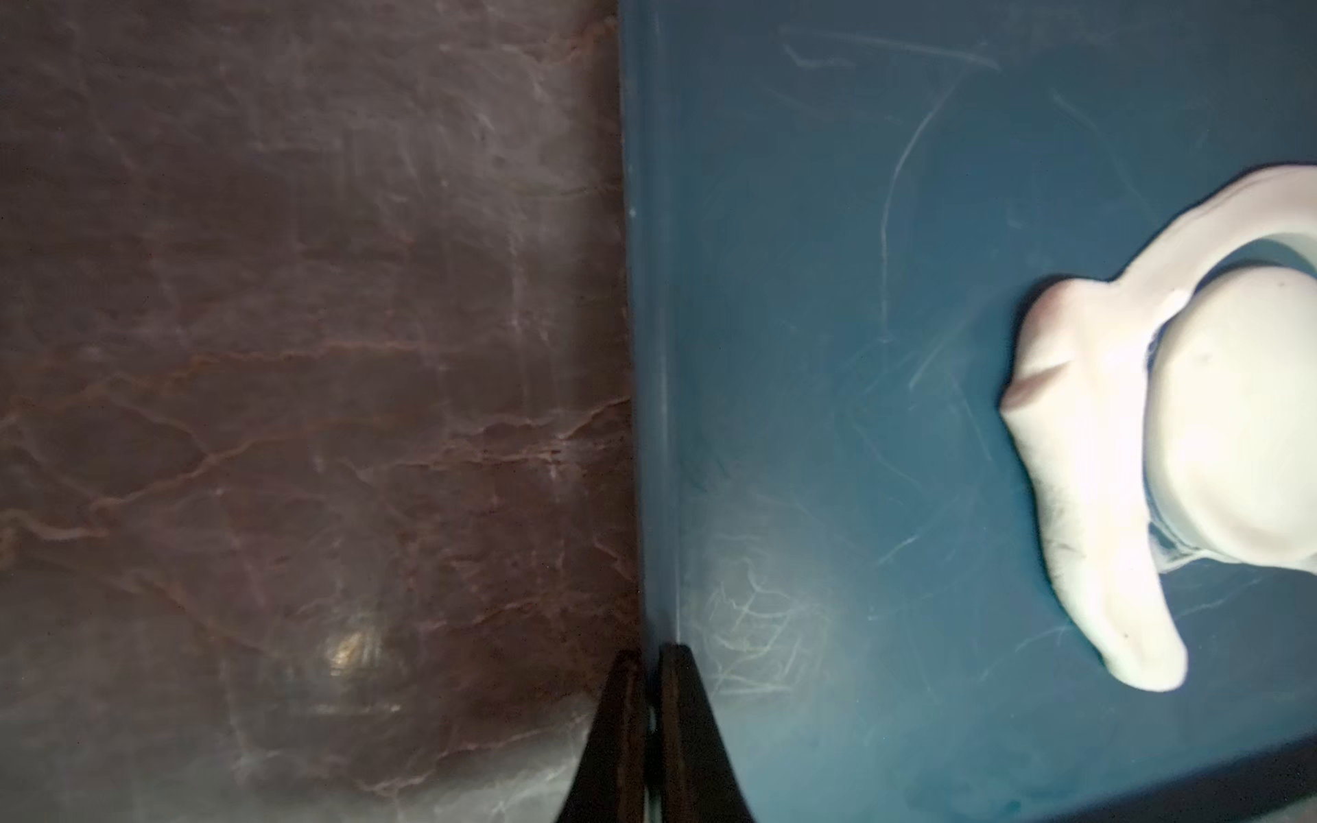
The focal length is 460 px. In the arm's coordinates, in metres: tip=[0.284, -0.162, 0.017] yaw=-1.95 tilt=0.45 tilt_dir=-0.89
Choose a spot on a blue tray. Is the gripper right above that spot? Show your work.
Blue tray: at (880, 161)
Going straight down, the gripper lands at: (650, 659)
Offset right in the picture ≈ 0.049 m
Offset up in the picture ≈ 0.097 m
Picture right, in the arm's axes = (cos(yaw), sin(yaw)) = (cos(-1.95), sin(-1.95)) = (-0.370, -0.929)
Picture up, in the arm's axes = (-sin(yaw), cos(yaw)) = (0.929, -0.370)
Move = offset right × picture right + offset up × picture up = 0.049 × (-0.370, -0.929) + 0.097 × (0.929, -0.370) = (0.072, -0.081) m
Goal = tip + move = (0.284, -0.162) + (0.072, -0.081) = (0.356, -0.243) m
Distance to move = √(0.072² + (-0.081)²) = 0.108 m
Lined up (within 0.02 m)? 0.108 ≥ 0.02, so no
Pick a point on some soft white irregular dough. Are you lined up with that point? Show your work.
Soft white irregular dough: at (1077, 392)
Going straight down, the gripper lands at: (650, 659)
Offset right in the picture ≈ 0.097 m
Offset up in the picture ≈ 0.051 m
Picture right, in the arm's axes = (cos(yaw), sin(yaw)) = (cos(-1.95), sin(-1.95)) = (-0.370, -0.929)
Picture up, in the arm's axes = (-sin(yaw), cos(yaw)) = (0.929, -0.370)
Move = offset right × picture right + offset up × picture up = 0.097 × (-0.370, -0.929) + 0.051 × (0.929, -0.370) = (0.011, -0.109) m
Goal = tip + move = (0.284, -0.162) + (0.011, -0.109) = (0.295, -0.271) m
Distance to move = √(0.011² + (-0.109)²) = 0.110 m
Lined up (within 0.02 m)? 0.110 ≥ 0.02, so no
